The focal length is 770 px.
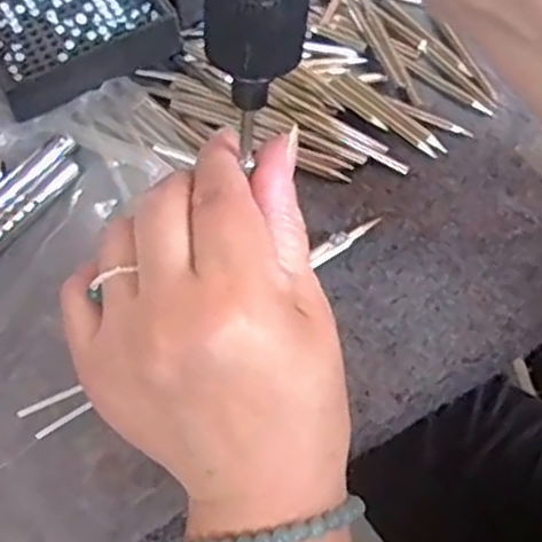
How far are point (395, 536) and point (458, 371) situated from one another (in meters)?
0.300

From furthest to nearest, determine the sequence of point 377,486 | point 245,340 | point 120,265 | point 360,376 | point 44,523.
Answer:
point 377,486
point 360,376
point 44,523
point 120,265
point 245,340

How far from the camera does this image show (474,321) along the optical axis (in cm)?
32.7

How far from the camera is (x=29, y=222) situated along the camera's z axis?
0.349 meters

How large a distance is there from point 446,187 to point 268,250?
0.556 feet

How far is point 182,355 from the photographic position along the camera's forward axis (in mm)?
207

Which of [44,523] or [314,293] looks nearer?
[314,293]

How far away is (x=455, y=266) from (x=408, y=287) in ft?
0.080

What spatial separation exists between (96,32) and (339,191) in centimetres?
14.1

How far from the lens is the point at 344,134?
362 millimetres

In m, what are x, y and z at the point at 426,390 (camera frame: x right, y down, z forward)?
(0.065, 0.049, 0.318)

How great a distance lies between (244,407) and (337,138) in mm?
183

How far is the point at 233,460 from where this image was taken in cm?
22.3

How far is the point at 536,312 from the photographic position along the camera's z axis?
332 mm

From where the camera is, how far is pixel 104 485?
0.963ft

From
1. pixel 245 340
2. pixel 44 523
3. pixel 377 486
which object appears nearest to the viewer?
pixel 245 340

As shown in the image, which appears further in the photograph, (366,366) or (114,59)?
(114,59)

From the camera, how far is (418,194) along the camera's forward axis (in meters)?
0.357

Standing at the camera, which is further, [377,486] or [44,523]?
[377,486]

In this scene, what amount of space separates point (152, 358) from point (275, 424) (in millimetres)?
39

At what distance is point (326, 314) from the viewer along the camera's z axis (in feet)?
0.766

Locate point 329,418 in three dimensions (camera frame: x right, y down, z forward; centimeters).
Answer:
(1.7, 4.3, 22.4)

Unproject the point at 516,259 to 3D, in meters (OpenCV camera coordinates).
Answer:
(0.109, -0.005, 0.342)
